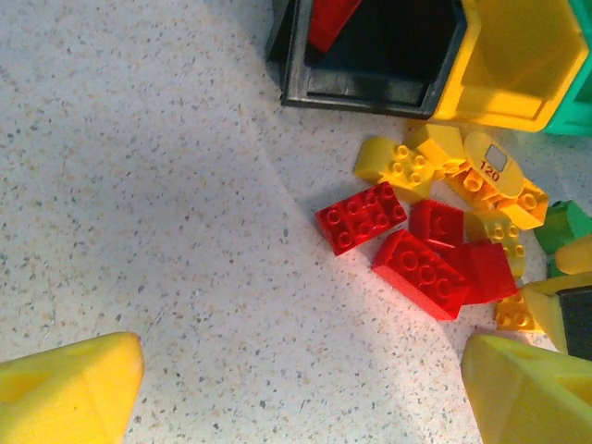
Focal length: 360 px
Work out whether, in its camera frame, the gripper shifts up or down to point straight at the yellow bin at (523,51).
up

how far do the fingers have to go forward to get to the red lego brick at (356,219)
14.9cm

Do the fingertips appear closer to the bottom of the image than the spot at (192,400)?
no

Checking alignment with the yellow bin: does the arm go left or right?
right

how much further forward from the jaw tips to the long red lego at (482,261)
14.5cm

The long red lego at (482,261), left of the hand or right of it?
right

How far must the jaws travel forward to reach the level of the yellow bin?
29.3cm

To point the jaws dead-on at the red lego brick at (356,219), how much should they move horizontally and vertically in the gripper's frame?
right 3.6cm and down 3.6cm

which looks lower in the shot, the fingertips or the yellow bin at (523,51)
the fingertips

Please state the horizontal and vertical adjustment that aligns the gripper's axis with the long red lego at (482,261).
right 12.6cm and down 6.6cm

